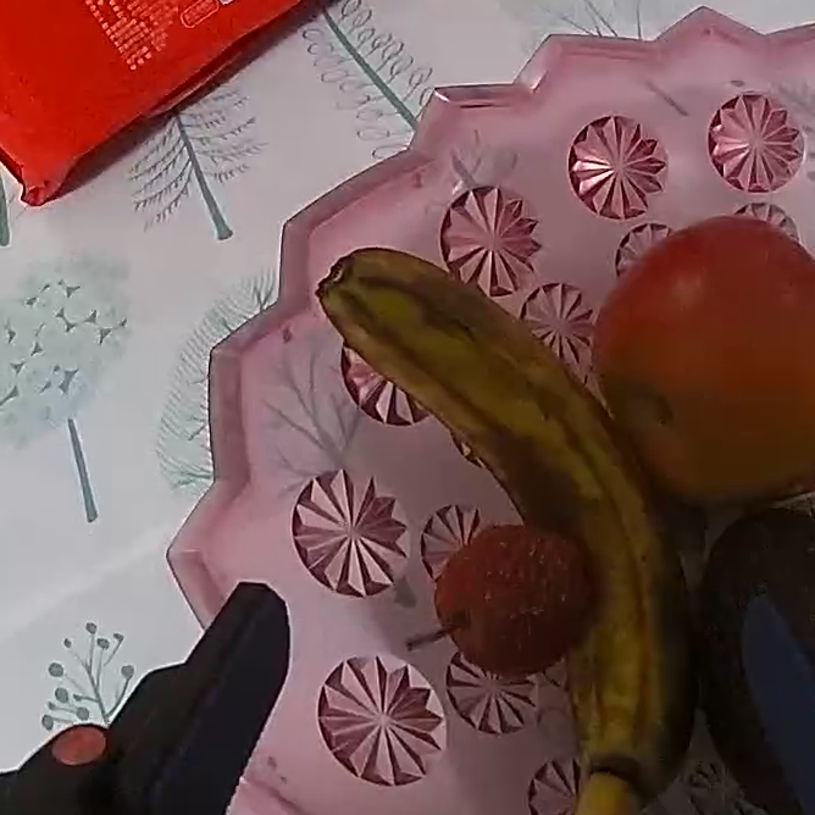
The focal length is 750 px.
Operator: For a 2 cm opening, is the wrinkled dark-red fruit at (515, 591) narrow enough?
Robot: no
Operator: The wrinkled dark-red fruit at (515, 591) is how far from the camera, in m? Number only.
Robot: 0.151
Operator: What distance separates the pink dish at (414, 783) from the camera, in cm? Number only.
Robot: 13.8
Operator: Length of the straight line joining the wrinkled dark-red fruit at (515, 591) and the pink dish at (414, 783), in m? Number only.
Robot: 0.046
